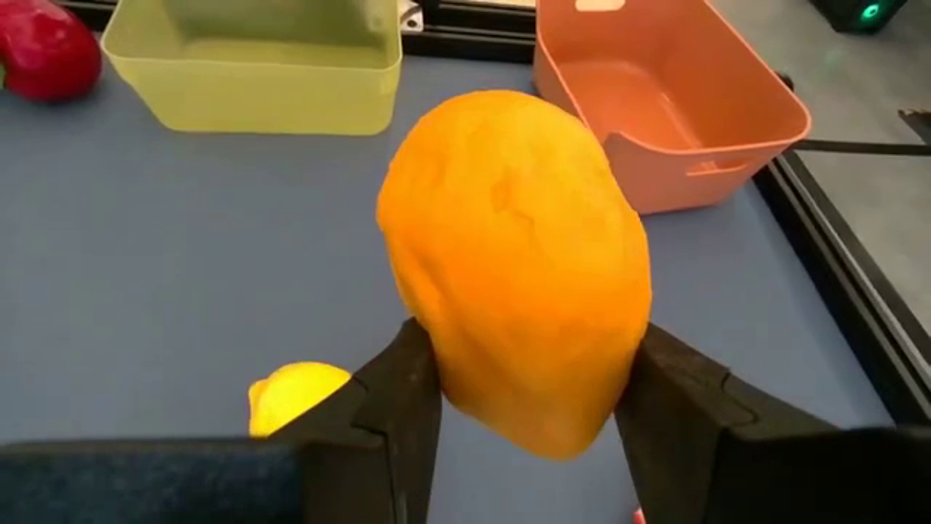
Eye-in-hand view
**Suppose the orange fruit at x=509, y=223 and the yellow lemon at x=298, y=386 traded spots. Would the orange fruit at x=509, y=223 then be farther from the camera than the yellow lemon?**
yes

**If this photo were flipped vertically, top to bottom, would the yellow lemon be on the left or right side of the orange fruit at x=509, y=223?**
left

**Is it correct to say that the orange fruit at x=509, y=223 sits nearer to the camera than the yellow lemon?**
yes

**A cursor meant for the orange fruit at x=509, y=223 was placed on the yellow lemon by mistake. Which direction, as seen in this photo, corrects it: right or left?**
right

**If the image is covered over from the top downward, is the yellow lemon hidden before the orange fruit at x=509, y=223?**
no

